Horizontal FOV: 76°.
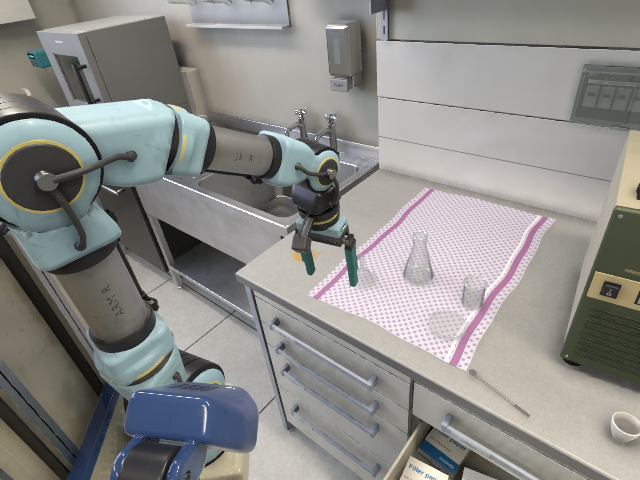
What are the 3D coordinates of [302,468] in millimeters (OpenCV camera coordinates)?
(-70, 915, 1635)

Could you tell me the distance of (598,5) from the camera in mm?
1015

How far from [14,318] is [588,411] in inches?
38.73

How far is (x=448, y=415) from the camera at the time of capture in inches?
36.85

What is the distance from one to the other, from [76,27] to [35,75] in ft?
3.407

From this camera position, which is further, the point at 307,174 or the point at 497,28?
the point at 497,28

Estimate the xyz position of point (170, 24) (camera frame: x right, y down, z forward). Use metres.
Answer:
(-0.831, -1.198, 2.271)

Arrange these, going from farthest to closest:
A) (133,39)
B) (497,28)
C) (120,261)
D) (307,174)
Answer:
(133,39) > (497,28) > (307,174) > (120,261)

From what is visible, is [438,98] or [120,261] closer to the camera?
[120,261]

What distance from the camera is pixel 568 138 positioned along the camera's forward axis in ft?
3.960

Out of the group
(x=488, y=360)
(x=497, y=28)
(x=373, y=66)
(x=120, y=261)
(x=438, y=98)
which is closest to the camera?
(x=120, y=261)

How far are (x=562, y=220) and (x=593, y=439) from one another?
75.1 cm

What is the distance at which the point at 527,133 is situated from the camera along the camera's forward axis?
1274 mm

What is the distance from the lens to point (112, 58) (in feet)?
6.555

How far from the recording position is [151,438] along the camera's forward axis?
1.065 feet

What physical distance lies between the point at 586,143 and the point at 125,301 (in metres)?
1.276

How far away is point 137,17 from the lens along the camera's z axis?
217.6 cm

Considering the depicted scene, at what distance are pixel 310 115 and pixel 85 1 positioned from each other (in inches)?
78.28

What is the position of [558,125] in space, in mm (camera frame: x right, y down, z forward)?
(705, -338, 1207)

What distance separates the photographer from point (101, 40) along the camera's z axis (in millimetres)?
1937

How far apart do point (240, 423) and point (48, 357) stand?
0.417 metres

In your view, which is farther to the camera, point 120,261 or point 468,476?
point 468,476

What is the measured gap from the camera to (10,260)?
1.740 ft
